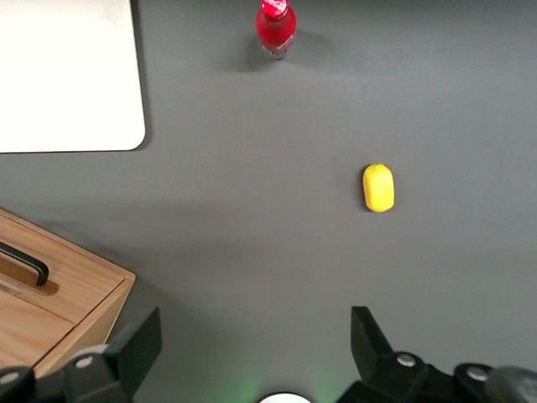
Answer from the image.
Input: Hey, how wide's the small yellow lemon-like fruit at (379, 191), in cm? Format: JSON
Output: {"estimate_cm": 4.6}
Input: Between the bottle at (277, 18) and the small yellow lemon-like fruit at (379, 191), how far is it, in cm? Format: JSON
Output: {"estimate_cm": 30.5}
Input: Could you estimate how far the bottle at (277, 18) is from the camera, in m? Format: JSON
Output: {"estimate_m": 0.340}
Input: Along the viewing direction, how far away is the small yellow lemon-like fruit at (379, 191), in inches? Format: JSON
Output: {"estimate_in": 20.6}
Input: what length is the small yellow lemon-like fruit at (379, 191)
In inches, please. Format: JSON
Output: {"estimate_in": 3.1}
